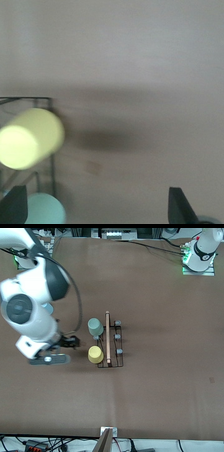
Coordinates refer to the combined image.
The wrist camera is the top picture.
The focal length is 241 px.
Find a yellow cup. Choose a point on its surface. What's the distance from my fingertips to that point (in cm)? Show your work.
Where the fingertips would meet: at (100, 192), depth ≈ 16.4 cm
Yellow cup: at (28, 138), depth ≈ 30.4 cm
Forward = object depth - fingertip depth = 30.4 - 16.4 = 14.0 cm
Right of the fingertips ≈ -10.1 cm
Down from the fingertips ≈ -1.7 cm
Total distance = √(forward² + right² + down²) = √(14.0² + (-10.1)² + (-1.7)²) = 17.3 cm
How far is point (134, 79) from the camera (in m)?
0.43
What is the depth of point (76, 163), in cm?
46.3
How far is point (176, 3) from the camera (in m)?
0.41
